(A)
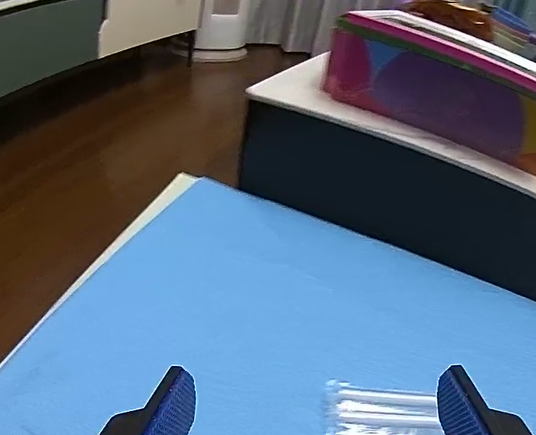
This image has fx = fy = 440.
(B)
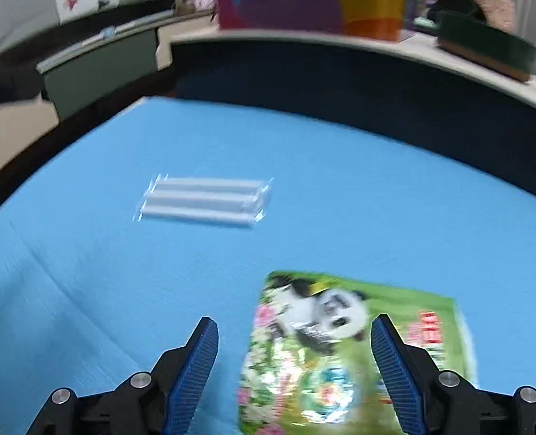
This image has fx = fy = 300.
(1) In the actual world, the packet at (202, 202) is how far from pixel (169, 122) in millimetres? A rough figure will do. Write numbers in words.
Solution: one hundred eighty-six millimetres
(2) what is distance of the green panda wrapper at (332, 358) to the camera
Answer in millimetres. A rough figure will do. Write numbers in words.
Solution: one hundred twenty-seven millimetres
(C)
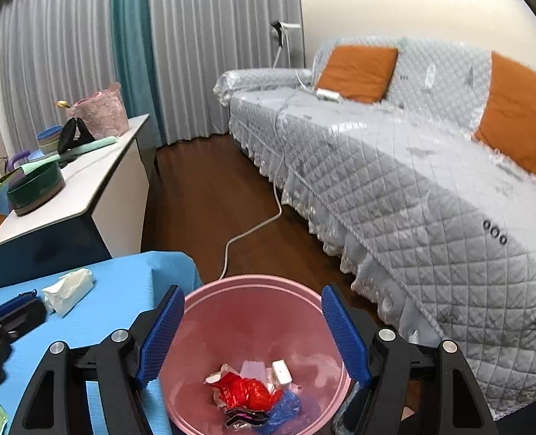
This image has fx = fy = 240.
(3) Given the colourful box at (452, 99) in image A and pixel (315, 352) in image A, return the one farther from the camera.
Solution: the colourful box at (452, 99) in image A
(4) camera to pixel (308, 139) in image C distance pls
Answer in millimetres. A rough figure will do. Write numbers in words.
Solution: six hundred fifty-three millimetres
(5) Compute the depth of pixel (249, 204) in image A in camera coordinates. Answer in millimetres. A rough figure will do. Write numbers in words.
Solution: four hundred two millimetres
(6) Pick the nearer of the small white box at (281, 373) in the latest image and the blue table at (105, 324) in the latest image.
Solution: the blue table
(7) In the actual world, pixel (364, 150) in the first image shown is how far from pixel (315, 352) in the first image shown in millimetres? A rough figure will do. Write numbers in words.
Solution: one hundred seventy-five millimetres
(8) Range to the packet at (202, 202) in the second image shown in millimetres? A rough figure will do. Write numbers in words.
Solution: two hundred twenty-one millimetres
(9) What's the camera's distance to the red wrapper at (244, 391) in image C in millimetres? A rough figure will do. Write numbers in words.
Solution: three hundred forty-four millimetres
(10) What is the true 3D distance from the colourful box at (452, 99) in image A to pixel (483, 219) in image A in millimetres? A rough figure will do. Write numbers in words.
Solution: one hundred seven millimetres
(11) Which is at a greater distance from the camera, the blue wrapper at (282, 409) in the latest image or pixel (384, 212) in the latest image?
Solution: pixel (384, 212) in the latest image
